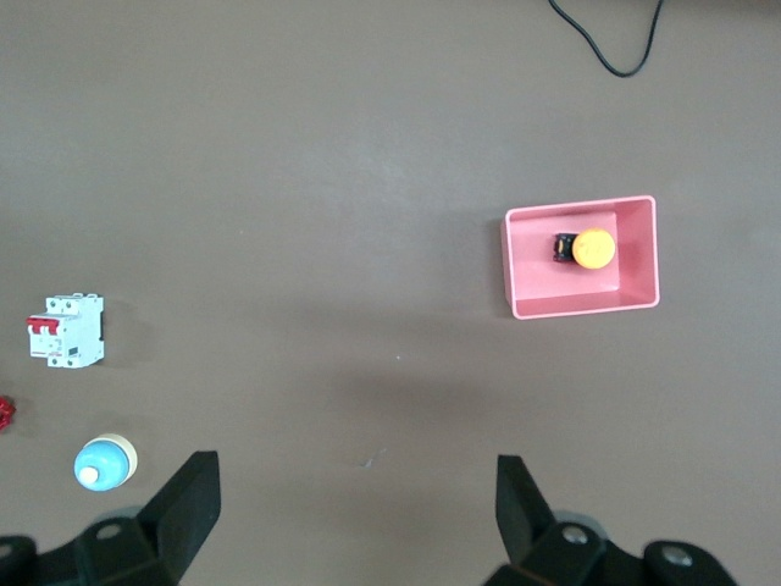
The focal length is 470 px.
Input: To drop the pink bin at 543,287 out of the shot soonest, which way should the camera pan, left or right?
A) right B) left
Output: B) left
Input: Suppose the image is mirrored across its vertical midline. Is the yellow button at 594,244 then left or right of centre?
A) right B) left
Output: B) left
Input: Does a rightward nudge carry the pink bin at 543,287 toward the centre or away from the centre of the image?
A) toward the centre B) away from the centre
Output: B) away from the centre
